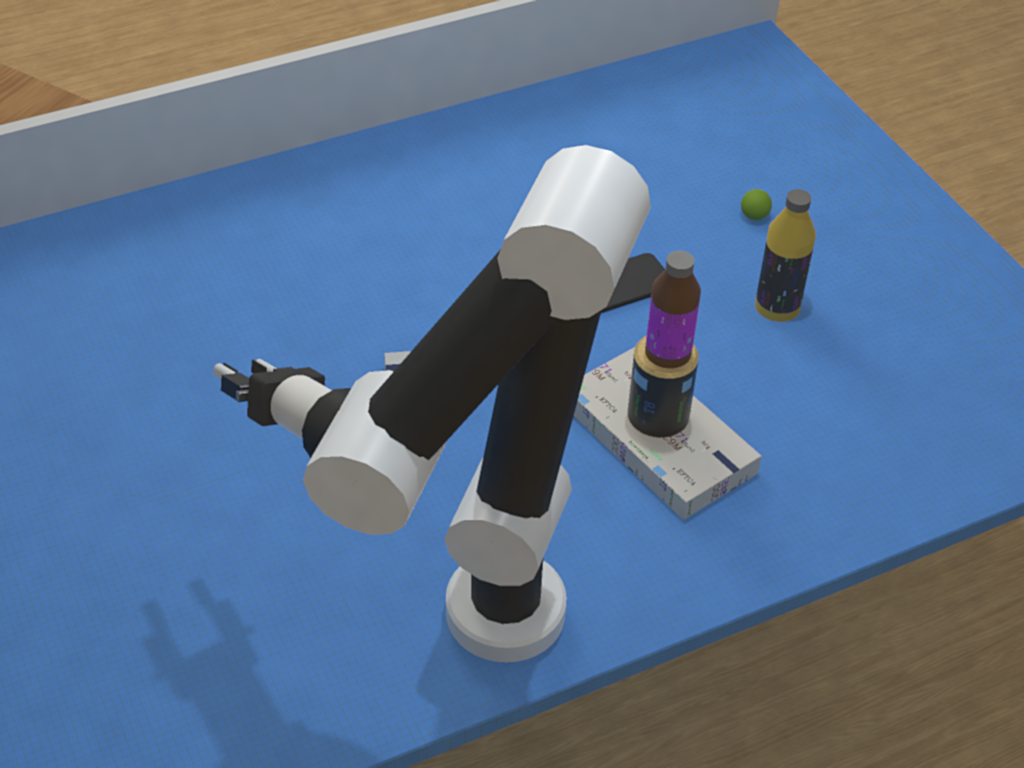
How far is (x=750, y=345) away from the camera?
6.705 ft

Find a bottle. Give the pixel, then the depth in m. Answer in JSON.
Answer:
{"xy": [673, 313], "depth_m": 1.750}

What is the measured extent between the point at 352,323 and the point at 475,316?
2.443 feet

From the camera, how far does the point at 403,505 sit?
1.37 meters

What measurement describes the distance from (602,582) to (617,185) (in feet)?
2.00

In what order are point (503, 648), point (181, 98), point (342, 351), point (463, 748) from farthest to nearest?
1. point (463, 748)
2. point (181, 98)
3. point (342, 351)
4. point (503, 648)

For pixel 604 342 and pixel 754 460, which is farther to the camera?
pixel 604 342

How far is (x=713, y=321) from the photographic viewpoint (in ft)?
6.80

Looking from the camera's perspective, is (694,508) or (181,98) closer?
(694,508)

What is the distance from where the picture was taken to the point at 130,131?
7.065 ft

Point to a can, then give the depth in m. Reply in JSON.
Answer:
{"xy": [660, 395], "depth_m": 1.830}

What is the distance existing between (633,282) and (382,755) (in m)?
0.76

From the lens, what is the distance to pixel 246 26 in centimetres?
362.8

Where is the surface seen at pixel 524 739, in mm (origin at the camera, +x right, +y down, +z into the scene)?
(19, 528, 2383)

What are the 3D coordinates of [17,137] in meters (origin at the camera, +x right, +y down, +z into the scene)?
(-0.641, -0.320, 2.082)

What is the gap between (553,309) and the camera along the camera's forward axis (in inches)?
52.09

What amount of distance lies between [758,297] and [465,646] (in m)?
0.65

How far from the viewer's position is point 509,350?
4.392 ft

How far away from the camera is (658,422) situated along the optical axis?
1863mm
